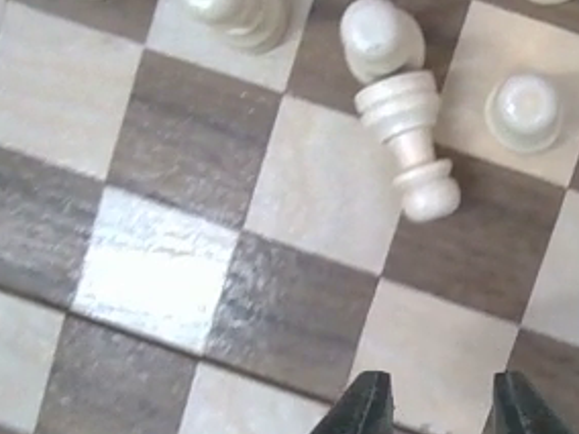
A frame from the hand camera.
Work out whether pixel (496,113) or pixel (186,102) is the more distant one. pixel (186,102)
how far away is pixel (219,149) from the camera in this shot
Answer in m. Roughly is fine. 0.19 m
Estimate how far from the lens pixel (147,420) is. Answer in m. Roughly is fine. 0.20 m
